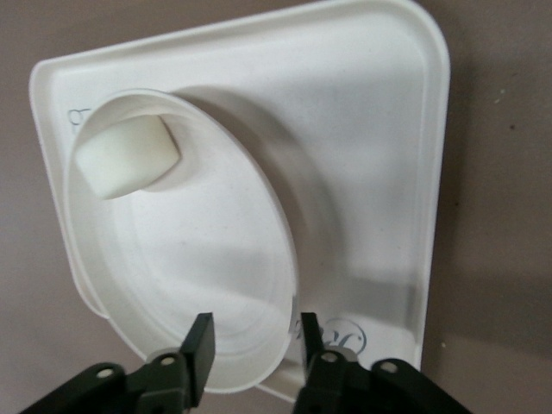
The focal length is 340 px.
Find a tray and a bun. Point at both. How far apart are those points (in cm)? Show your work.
Tray: pixel (371, 181), depth ≈ 15.9 cm
Bun: pixel (126, 157), depth ≈ 19.9 cm
Gap in the image plane ≈ 13.6 cm
Depth gap = 19.9 - 15.9 = 4.0 cm
Distance = √(gap in the image plane² + depth gap²) = √(13.6² + 4.0²) = 14.2 cm
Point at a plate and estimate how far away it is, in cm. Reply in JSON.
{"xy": [185, 259], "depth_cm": 24.6}
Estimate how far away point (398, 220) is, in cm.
15.7
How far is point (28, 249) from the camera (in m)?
0.40
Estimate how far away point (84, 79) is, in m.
0.25
